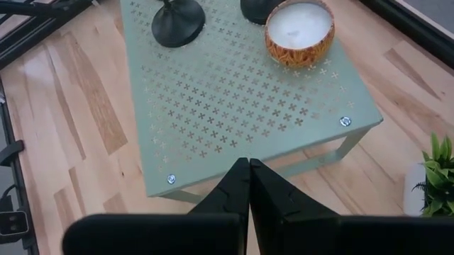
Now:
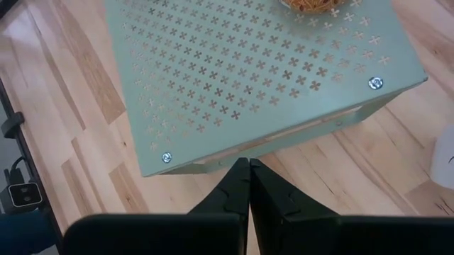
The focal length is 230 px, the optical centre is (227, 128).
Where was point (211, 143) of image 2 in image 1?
[211, 167]
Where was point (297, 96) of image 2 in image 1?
[284, 130]
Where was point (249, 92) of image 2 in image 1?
[245, 125]
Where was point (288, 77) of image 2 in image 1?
[277, 115]
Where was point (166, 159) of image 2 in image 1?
[170, 181]
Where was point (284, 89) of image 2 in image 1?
[273, 124]
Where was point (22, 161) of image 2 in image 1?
[13, 189]
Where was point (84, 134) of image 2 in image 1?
[83, 163]
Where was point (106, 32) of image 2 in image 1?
[116, 73]
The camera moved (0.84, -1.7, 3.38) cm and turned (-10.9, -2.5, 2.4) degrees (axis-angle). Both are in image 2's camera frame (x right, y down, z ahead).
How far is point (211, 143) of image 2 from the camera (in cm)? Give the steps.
Same point in image 1: (211, 167)
Lens distortion: small
Without the rotation = (211, 167) rotated by (10.9, 2.5, -2.4) degrees = (222, 123)
Parallax in y = 123 - 143 = -20 px
Pixels from centre = 123 - 128 = -5 px
Depth = (focal length * move down - pixels from centre * move ahead) / parallax = (230 * (-1.7) - (-5) * 3.38) / (-20) = (-391 - (-16.9)) / (-20) = -374.1 / (-20) = 18.7 cm
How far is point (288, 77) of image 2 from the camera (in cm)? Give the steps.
Same point in image 1: (277, 115)
Lens distortion: small
Without the rotation = (277, 115) rotated by (10.9, 2.5, -2.4) degrees = (288, 67)
Parallax in y = 67 - 77 = -10 px
Pixels from centre = 67 - 128 = -61 px
Depth = (focal length * move down - pixels from centre * move ahead) / parallax = (230 * (-1.7) - (-61) * 3.38) / (-10) = (-391 - (-206.18)) / (-10) = -184.82 / (-10) = 18.5 cm
